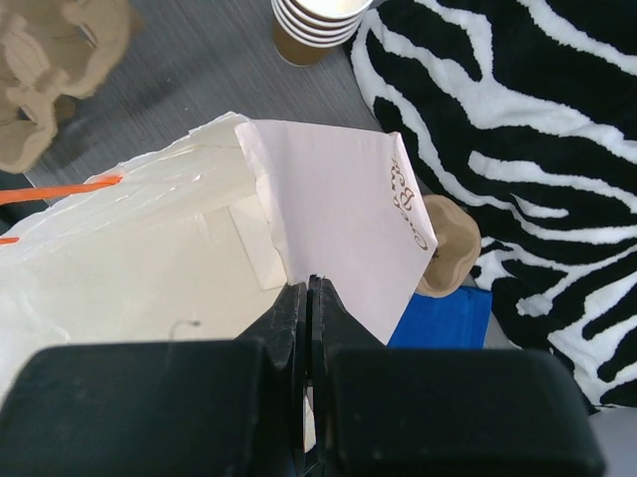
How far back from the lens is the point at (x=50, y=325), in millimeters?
255 millimeters
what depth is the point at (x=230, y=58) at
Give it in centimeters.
43.1 centimeters
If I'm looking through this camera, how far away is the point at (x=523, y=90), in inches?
14.2 inches
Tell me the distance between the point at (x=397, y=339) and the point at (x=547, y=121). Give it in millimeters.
292 millimeters
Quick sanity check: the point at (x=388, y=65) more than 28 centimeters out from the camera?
yes
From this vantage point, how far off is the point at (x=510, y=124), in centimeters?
38.3 centimeters
